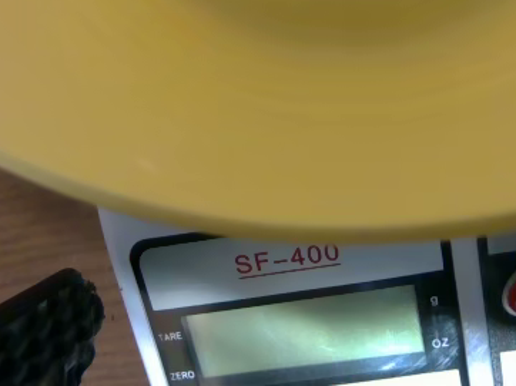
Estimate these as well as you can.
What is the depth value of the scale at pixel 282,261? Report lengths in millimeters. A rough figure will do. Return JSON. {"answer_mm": 99}
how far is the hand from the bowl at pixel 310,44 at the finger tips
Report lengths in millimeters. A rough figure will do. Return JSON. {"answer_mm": 53}
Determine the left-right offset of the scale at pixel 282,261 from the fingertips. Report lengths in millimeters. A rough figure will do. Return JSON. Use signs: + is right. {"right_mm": -6}
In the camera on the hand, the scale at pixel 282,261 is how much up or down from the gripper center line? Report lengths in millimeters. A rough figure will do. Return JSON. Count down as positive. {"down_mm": -3}
